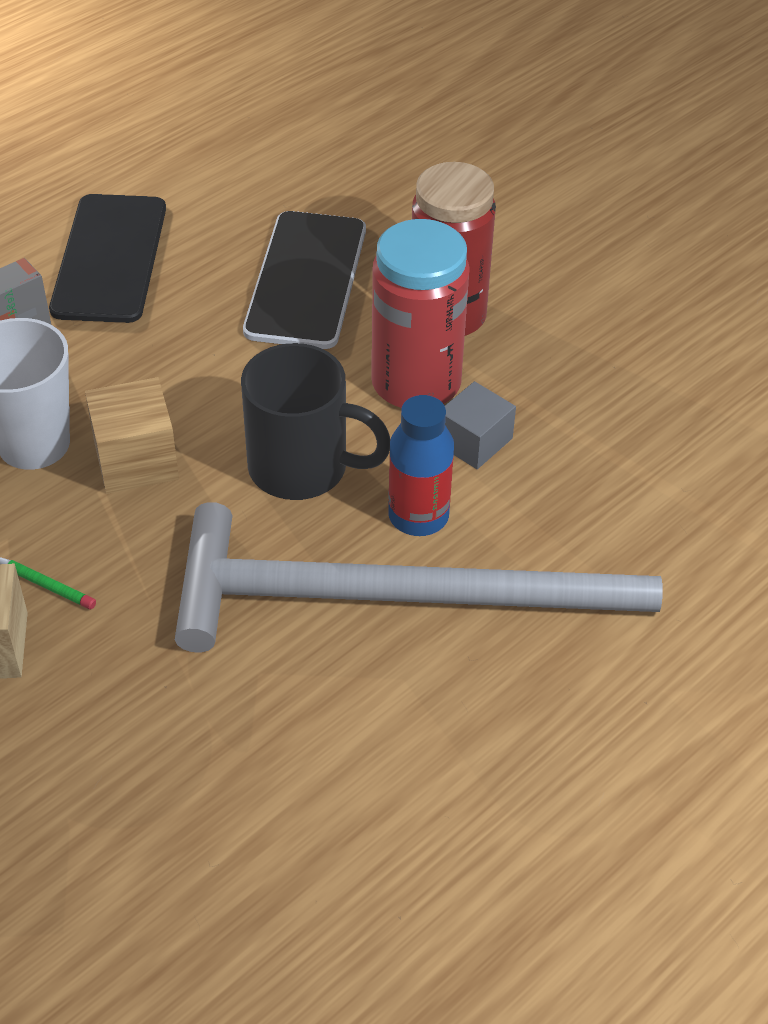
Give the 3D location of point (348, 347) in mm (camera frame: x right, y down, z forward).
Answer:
(-28, -130, 1237)

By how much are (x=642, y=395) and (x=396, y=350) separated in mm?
203

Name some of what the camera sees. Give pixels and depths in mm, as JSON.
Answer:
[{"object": "cube", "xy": [132, 435], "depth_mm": 1098}, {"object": "bottle", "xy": [420, 468], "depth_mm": 1057}]

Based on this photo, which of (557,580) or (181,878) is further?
(557,580)

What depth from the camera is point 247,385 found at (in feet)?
3.62

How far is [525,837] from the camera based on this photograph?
0.96 m

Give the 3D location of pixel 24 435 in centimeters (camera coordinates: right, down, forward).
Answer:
(-25.6, -5.5, 111.3)

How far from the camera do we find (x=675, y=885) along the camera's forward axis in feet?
3.07

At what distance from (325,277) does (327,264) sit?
16 millimetres

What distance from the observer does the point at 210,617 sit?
1034 mm

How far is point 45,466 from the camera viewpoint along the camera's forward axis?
1.15 meters

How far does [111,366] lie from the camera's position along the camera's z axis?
1219 mm

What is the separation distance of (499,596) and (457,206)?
0.30 m

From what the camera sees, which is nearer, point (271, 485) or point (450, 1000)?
point (450, 1000)

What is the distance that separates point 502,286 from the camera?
1287 millimetres

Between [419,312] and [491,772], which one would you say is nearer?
[491,772]

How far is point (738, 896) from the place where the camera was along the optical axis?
93.2cm

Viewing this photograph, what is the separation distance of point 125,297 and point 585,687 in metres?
0.50
